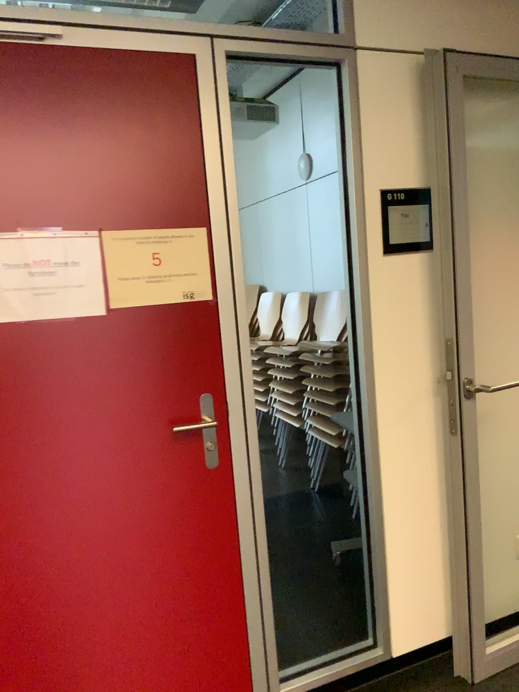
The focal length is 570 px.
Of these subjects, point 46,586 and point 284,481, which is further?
point 284,481

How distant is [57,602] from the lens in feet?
5.16

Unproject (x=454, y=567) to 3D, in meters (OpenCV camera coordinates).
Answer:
(0.69, 0.80, 2.01)

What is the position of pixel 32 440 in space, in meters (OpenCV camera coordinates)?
(-0.60, 0.27, 1.52)

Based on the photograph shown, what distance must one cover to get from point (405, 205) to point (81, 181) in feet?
3.35

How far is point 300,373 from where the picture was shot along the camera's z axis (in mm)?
3678

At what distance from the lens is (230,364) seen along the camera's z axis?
1731 millimetres

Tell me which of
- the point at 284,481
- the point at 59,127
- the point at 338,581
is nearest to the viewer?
the point at 59,127

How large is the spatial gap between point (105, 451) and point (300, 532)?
6.36 feet

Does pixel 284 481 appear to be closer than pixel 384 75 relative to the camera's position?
No

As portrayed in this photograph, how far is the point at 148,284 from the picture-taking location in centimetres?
161

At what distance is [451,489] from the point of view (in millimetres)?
1977

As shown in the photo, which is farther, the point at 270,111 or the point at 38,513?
the point at 270,111

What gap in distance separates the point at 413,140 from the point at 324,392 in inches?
74.8

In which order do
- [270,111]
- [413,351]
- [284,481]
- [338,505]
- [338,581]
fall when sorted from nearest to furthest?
[413,351]
[338,581]
[338,505]
[284,481]
[270,111]

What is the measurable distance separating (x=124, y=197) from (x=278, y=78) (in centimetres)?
312

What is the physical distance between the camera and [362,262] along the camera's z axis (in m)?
1.88

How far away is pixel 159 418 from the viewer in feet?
5.42

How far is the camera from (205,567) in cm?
174

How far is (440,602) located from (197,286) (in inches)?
58.4

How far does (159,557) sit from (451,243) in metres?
1.30

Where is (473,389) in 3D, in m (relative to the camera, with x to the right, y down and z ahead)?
(0.72, 0.17, 1.92)

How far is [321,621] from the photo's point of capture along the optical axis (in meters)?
2.39
